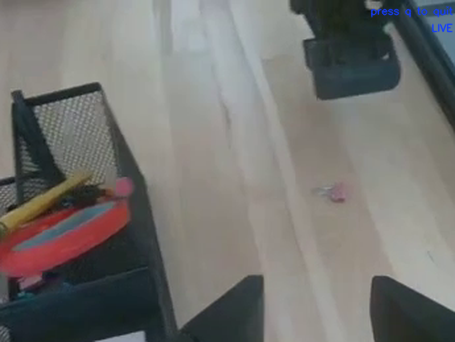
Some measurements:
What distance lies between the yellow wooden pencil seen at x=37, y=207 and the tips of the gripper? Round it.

The fingertips are 14 cm from the yellow wooden pencil seen at x=37, y=207.

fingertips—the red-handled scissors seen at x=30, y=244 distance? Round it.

About 11 cm straight-line.

